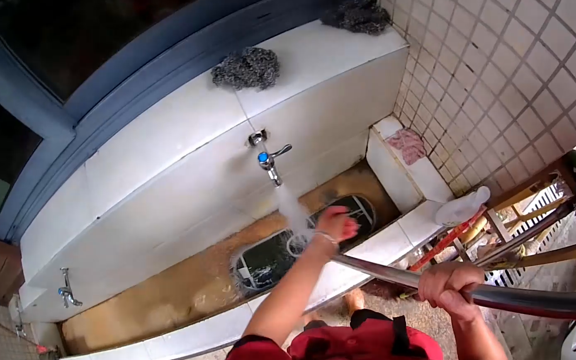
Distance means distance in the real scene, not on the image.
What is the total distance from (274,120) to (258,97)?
0.059 meters

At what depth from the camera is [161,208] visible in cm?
59.2

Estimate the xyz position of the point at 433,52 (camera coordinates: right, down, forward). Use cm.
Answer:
(28.8, -26.0, 40.8)

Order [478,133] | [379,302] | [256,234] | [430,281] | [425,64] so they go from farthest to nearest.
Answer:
[379,302] > [256,234] > [425,64] > [478,133] > [430,281]

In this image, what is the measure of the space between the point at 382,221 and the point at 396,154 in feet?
0.989

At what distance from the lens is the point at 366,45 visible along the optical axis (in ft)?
1.519

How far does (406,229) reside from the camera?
1.959ft

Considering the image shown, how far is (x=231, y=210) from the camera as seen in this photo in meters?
0.794

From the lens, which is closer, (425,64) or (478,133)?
(478,133)

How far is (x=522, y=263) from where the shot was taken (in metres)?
0.485

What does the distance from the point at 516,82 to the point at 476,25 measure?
11.3 centimetres

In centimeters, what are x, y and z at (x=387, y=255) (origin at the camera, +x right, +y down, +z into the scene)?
(24.3, 19.2, 58.2)

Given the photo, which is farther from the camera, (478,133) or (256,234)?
(256,234)

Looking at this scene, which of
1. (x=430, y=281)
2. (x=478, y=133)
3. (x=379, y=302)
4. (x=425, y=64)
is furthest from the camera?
(x=379, y=302)

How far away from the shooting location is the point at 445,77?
417 millimetres

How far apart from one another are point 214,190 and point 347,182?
0.509m

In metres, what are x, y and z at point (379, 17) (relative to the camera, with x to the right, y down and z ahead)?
(0.184, -0.348, 0.437)

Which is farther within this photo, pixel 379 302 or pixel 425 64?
pixel 379 302

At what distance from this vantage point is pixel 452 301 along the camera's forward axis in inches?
7.87

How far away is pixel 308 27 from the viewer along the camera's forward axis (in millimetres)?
481

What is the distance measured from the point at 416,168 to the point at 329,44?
1.348ft

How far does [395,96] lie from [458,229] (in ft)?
1.524

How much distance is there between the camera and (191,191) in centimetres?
60.5
